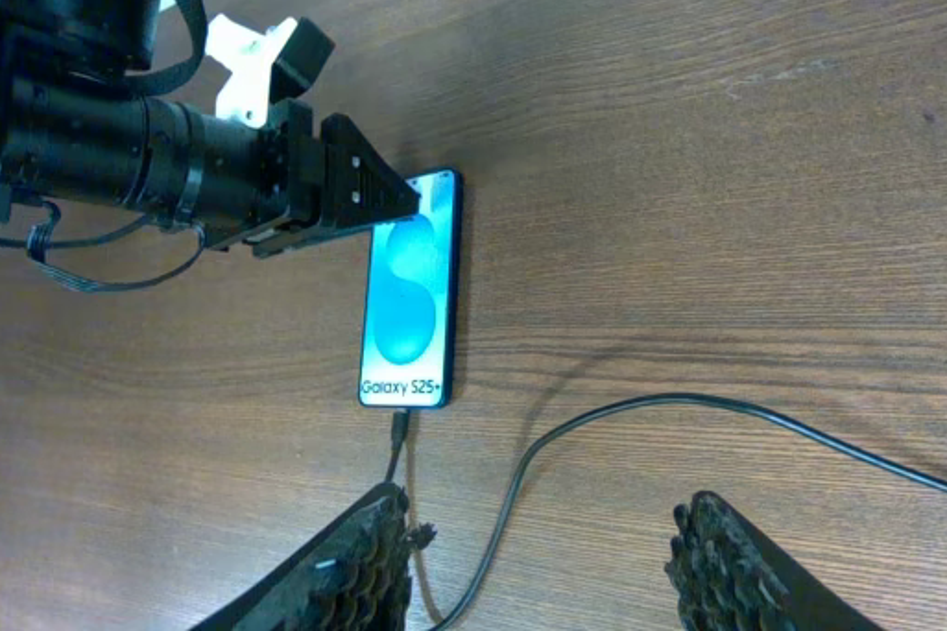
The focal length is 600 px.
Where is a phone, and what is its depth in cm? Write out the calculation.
Pixel: (405, 369)
Edge pixels: (404, 406), (417, 178)
Span in the image = sqrt((417 - 404)**2 + (406 - 178)**2) = 228 px
Actual span ~ 15.5 cm
Depth = focal length * actual span / span in the image = 600 * 15.5 / 228 = 40.8 cm
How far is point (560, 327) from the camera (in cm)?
35.0
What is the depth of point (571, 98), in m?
0.378
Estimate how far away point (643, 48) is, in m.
0.359
